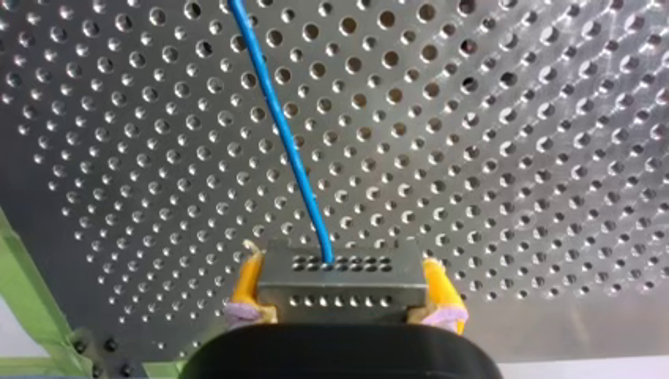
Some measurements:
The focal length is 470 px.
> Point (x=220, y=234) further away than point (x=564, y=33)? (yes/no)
Yes.
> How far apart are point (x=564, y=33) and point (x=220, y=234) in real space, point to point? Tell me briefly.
Roughly 9.4 inches in a straight line.
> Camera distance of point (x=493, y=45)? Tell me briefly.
9.7 inches, roughly.
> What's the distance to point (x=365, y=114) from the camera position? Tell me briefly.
Roughly 10.7 inches from the viewpoint.
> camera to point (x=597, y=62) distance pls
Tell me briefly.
Looks like 9.7 inches.
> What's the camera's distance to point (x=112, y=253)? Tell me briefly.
13.5 inches, roughly.
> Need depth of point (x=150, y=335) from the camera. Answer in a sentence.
Point (x=150, y=335) sits about 15.1 inches away.
